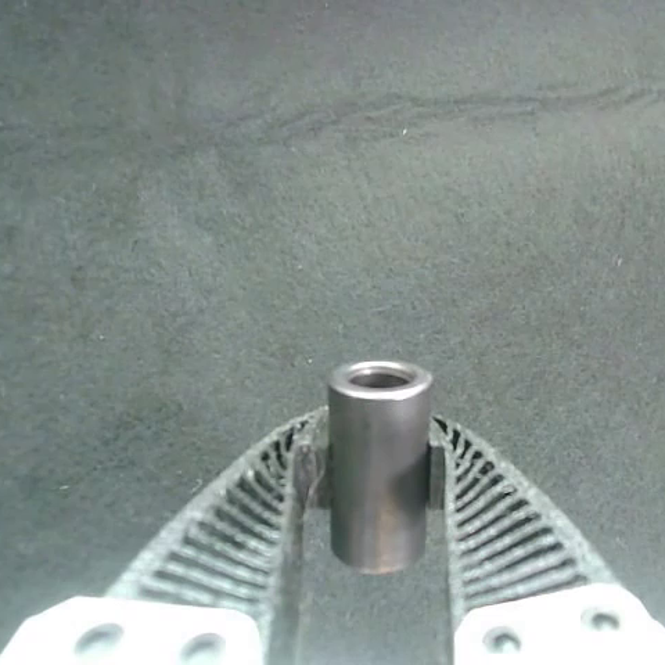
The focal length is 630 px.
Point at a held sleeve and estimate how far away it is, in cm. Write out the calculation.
Pixel: (377, 464)
Edges: (376, 573), (380, 361)
Size in the image = sqrt((380 - 376)^2 + (573 - 361)^2) = 212 px
Real size: about 4.1 cm
Depth = focal length * real size / size in the image = 630 * 4.1 / 212 = 12.2 cm
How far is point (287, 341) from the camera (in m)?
0.18
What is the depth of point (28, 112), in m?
0.19
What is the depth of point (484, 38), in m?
0.27
